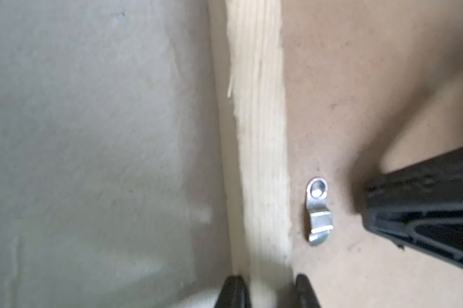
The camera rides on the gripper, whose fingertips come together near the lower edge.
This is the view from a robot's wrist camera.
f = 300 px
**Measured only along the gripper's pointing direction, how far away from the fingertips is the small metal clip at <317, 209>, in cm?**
Something like 2.3 centimetres.

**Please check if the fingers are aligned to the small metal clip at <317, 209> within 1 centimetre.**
no

